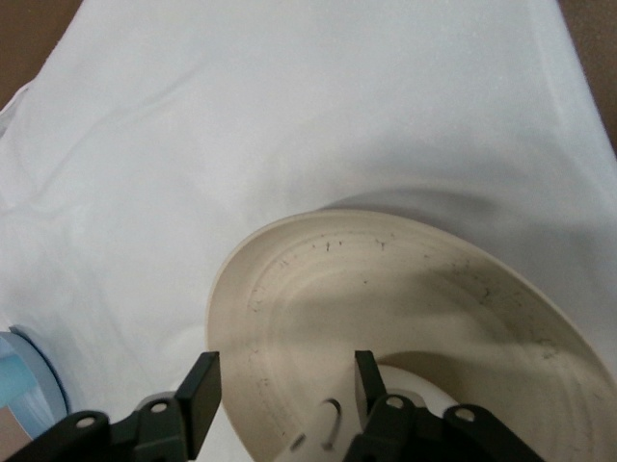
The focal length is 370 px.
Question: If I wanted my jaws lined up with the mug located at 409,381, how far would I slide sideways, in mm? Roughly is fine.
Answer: Right 64 mm

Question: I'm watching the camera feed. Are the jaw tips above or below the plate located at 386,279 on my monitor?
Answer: Below

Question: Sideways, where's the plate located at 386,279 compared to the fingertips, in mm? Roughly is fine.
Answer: Right 51 mm

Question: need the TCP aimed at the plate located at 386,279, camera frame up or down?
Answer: Up

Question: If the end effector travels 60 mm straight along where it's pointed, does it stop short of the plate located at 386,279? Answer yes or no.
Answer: No

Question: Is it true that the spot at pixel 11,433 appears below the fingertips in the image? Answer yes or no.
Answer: Yes

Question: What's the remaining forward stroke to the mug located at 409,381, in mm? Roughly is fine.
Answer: About 32 mm

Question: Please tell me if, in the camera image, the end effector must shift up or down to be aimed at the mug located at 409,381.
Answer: Down

